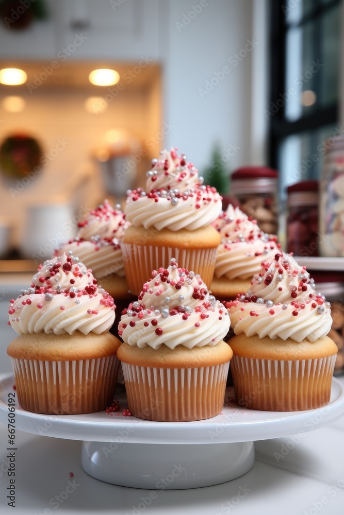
For the cupcake near column 63, row 341, the width is 0.069 m.
In reality, between the cupcake near column 63, row 341 and the white paper cupcake liner near column 175, row 392, the bigger object is the cupcake.
The white frosting swirl near column 174, row 313 is roughly 0.065 m across.
